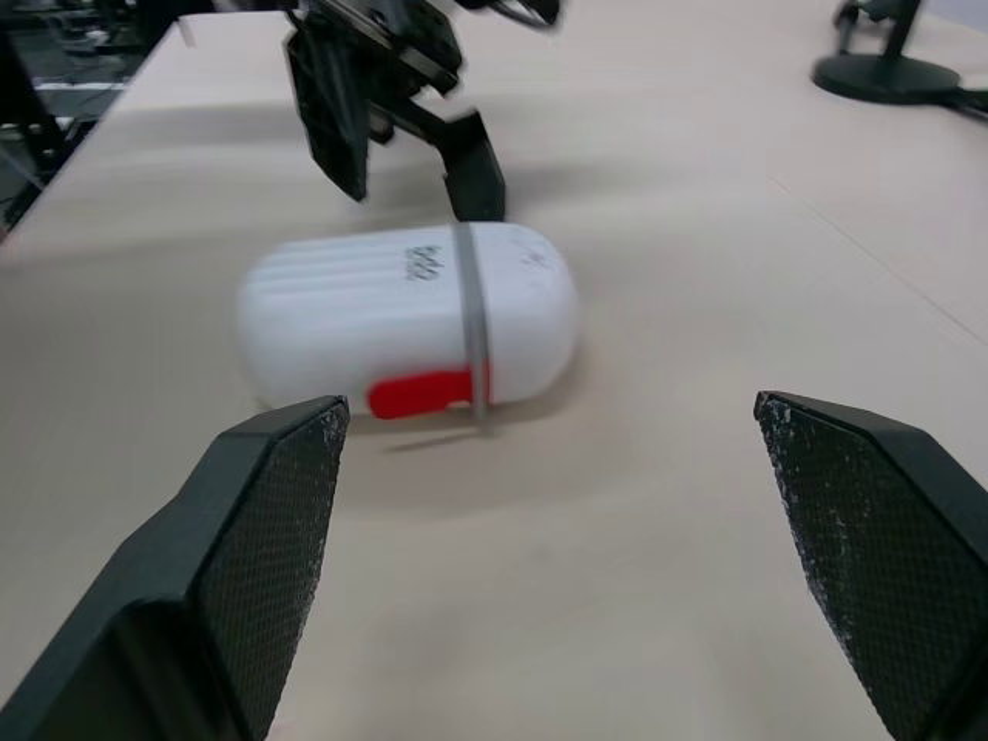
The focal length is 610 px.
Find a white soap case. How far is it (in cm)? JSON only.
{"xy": [417, 320], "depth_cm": 17.7}
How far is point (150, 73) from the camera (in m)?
0.483
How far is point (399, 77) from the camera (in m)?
0.254
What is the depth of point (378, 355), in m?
0.176
